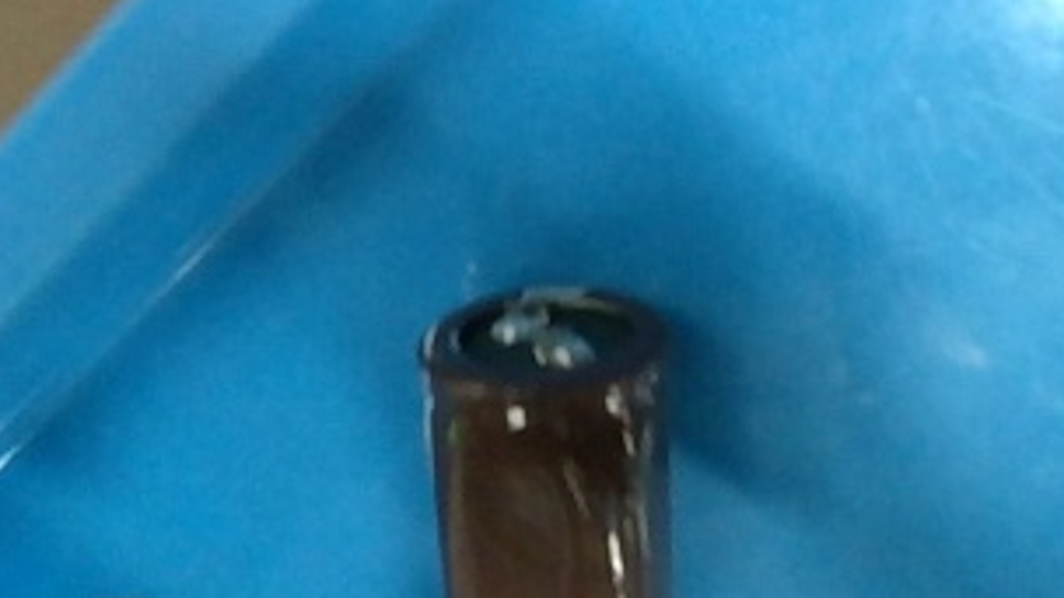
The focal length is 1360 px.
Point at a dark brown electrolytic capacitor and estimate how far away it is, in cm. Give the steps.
Position in the image: (544, 375)
Opposite edges: (446, 561), (667, 553)
Apparent span = sqrt((667 - 446)**2 + (561 - 553)**2) = 221 px
Physical span ~ 2.4 cm
Distance from the camera = focal length * physical span / apparent span = 1360 * 2.4 / 221 = 14.8 cm
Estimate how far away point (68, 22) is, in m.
0.168
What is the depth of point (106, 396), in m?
0.181
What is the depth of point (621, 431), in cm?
14.1
